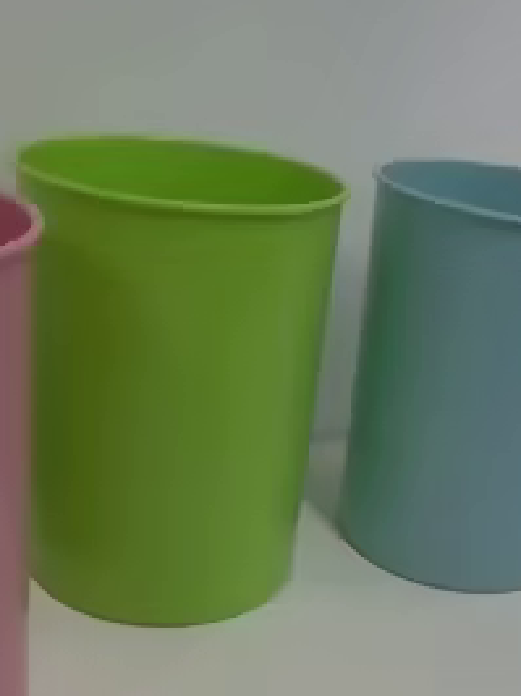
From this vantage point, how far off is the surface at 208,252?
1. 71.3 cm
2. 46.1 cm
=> 2
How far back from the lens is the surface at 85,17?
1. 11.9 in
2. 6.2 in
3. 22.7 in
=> 3
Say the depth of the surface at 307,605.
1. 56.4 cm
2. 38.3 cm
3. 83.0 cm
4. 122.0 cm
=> 1
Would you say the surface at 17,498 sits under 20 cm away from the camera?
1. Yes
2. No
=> 2
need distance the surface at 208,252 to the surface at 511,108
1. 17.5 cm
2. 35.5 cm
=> 2
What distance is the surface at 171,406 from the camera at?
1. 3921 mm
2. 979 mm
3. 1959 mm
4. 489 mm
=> 4
